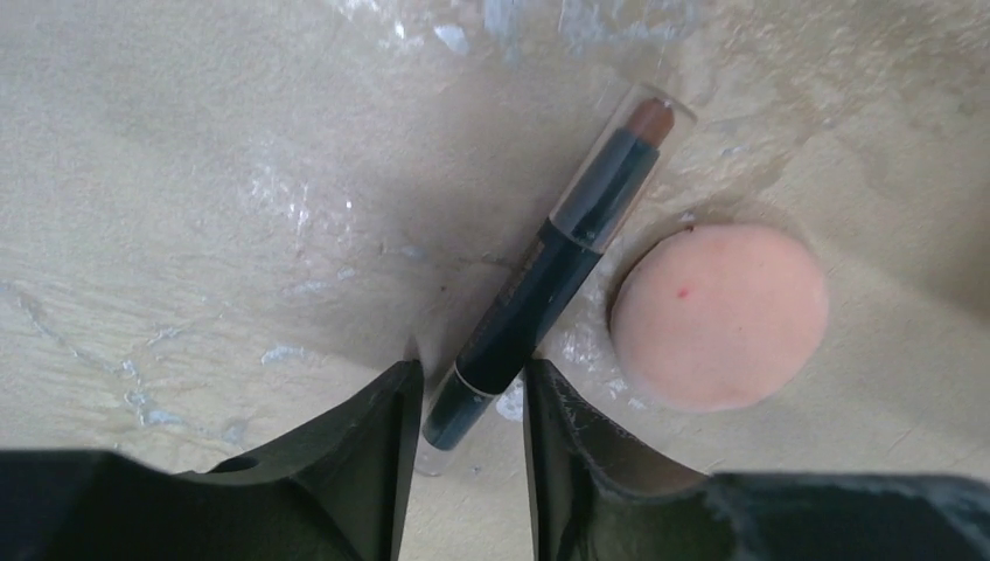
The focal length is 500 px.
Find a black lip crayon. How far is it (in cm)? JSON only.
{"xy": [562, 250], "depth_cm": 12.5}
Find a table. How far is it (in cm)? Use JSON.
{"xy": [176, 175], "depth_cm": 12.1}
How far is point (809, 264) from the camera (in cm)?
13.2
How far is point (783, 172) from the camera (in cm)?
12.7
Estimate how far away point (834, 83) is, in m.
0.117
